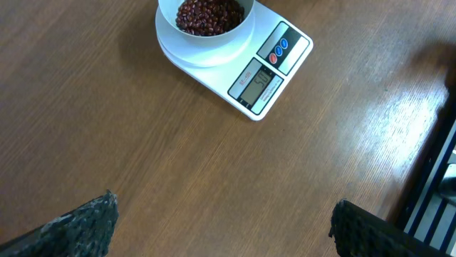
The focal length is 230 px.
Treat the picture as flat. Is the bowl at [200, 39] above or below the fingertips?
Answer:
The bowl at [200, 39] appears above the fingertips in the picture.
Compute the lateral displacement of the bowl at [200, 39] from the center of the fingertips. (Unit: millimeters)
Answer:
Maybe 34 millimeters to the left.
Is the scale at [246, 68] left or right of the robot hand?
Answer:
Confirmed: right.
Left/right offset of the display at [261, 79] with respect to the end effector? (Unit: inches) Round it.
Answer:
2 inches to the right, roughly.
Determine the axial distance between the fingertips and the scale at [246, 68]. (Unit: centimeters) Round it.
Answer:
About 26 centimeters, forward only.
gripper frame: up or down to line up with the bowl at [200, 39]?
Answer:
The gripper should go up.
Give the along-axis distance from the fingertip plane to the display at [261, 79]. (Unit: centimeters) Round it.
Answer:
Estimated 26 centimeters.
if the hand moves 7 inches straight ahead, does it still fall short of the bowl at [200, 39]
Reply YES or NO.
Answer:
YES
